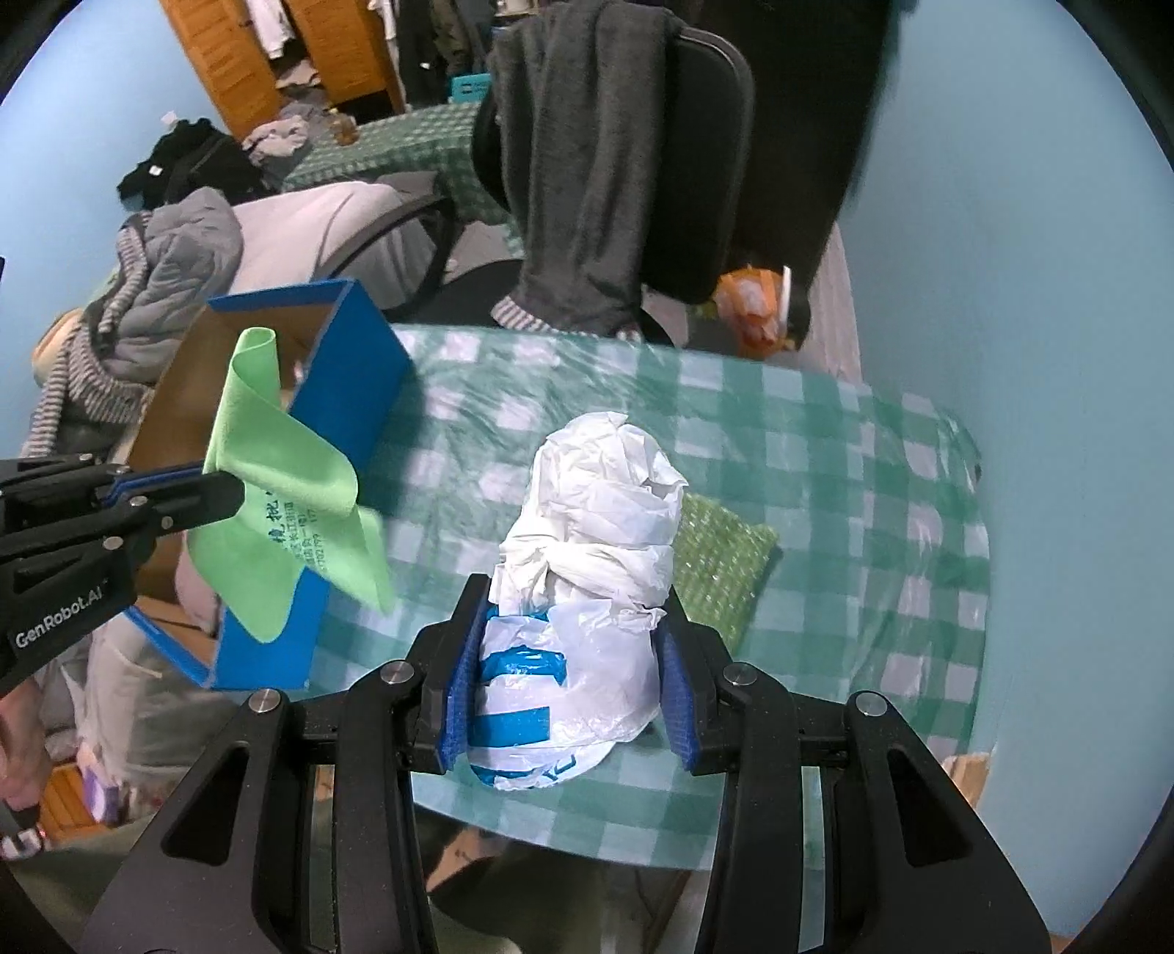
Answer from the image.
- Any idea how wide the white plastic bag seen at (569,684) is, in centimetres?
- 4 cm
- Tell me the distance from the viewpoint to the blue-sided cardboard box seen at (328,326). [centimetres]
- 27 cm
- Give me the depth of the sparkly green cloth seen at (719,555). [centimetres]
- 28 cm
